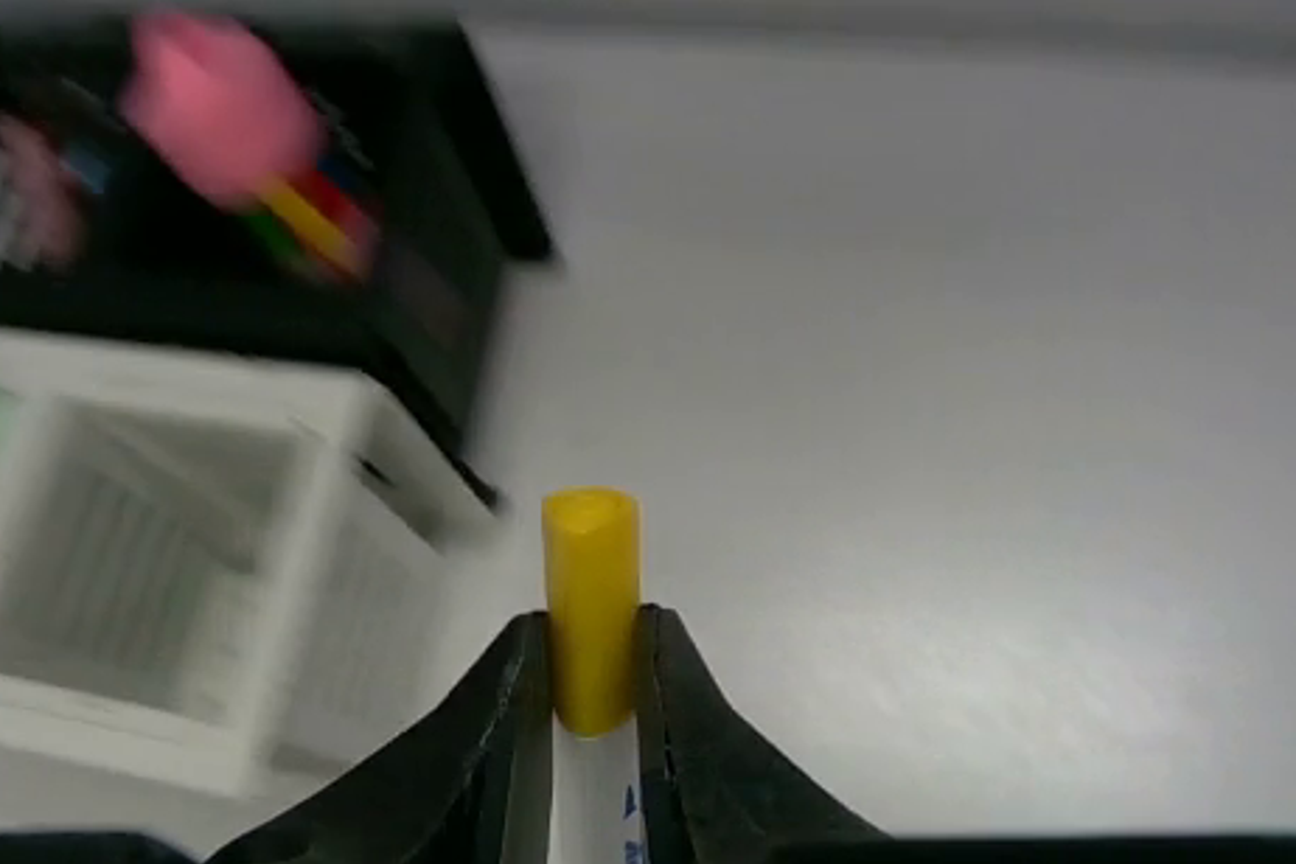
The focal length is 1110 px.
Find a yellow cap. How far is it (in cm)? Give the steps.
Pixel: (590, 525)
Edges: (590, 489), (590, 733)
Span in the image = 733 - 489 = 244 px
True span ≈ 3.1 cm
Distance = focal length * true span / span in the image = 1110 * 3.1 / 244 = 14.1 cm
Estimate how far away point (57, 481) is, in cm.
29.4
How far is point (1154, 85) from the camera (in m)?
0.418
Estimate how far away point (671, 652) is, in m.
0.124
